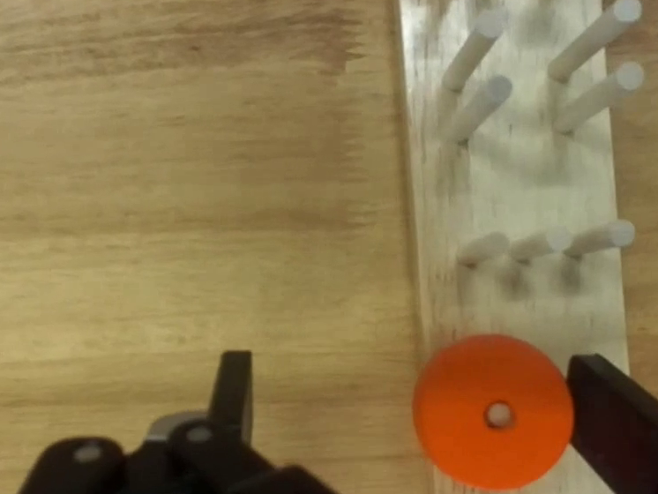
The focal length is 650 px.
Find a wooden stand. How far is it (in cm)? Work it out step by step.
Position in the image: (517, 182)
Endpoints: (412, 184), (613, 170)
Apparent span = √((613 − 412)² + (184 − 170)²) = 201 px
True span ≈ 5.4 cm
Depth = focal length × true span ÷ apparent span = 650 × 5.4 ÷ 201 = 17.5 cm
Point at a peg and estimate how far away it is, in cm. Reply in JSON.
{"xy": [619, 17], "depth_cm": 15.7}
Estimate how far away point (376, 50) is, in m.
0.19
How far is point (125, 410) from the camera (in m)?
0.19
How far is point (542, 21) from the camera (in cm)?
17.8
